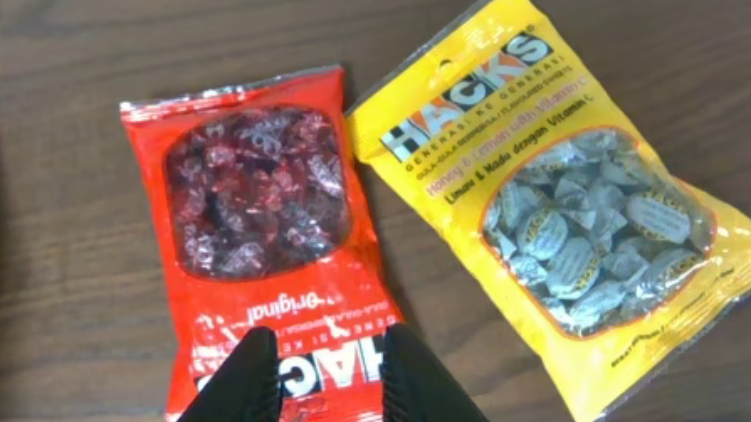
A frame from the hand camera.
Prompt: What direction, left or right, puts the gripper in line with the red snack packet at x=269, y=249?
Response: left

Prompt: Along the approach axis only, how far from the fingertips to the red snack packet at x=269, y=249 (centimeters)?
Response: 13.0 cm

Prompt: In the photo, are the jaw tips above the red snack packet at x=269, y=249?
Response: no

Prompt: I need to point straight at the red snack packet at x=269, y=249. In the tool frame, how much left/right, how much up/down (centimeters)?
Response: 2.4 cm left / 5.9 cm down

